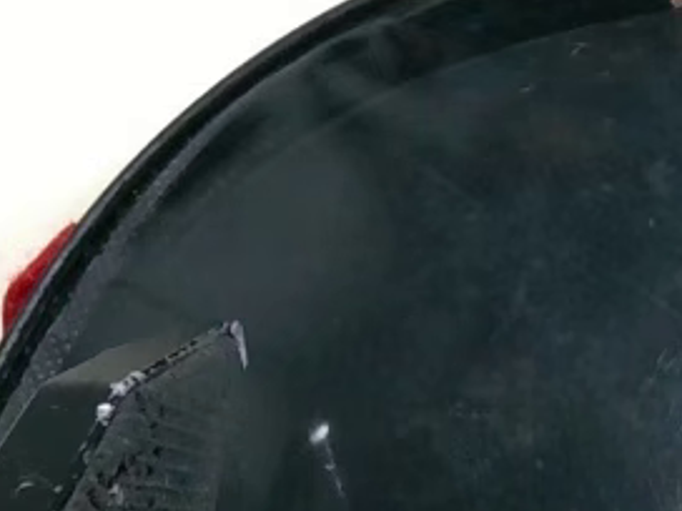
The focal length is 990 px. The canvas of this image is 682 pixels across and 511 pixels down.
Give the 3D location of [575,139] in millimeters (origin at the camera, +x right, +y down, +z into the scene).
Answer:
(30, -15, 125)

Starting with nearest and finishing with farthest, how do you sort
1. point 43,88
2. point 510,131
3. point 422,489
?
point 422,489, point 510,131, point 43,88

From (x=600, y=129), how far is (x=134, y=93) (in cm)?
7.7

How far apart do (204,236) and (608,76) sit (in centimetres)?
5.7

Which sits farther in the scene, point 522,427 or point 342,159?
point 342,159

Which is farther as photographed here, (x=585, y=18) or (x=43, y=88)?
(x=43, y=88)

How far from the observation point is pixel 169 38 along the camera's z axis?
17.1cm

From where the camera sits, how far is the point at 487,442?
0.10 meters

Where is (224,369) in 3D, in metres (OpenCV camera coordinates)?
(-0.012, 0.012, 0.104)

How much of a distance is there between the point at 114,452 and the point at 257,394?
43mm

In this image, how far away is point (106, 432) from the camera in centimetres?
7.3

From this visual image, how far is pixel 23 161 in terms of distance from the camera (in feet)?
0.53

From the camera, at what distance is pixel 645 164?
4.71 inches

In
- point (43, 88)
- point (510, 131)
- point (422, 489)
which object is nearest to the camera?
point (422, 489)

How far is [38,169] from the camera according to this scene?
6.23 inches

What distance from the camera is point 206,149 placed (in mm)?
137

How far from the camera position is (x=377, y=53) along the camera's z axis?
0.14 m

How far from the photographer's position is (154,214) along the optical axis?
133 mm

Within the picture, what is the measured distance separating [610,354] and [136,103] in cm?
9.0

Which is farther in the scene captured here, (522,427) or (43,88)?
(43,88)

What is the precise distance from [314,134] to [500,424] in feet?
0.17

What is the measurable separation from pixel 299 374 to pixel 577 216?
38 mm

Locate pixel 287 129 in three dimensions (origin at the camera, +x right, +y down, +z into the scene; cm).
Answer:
(-0.7, -1.7, 13.7)
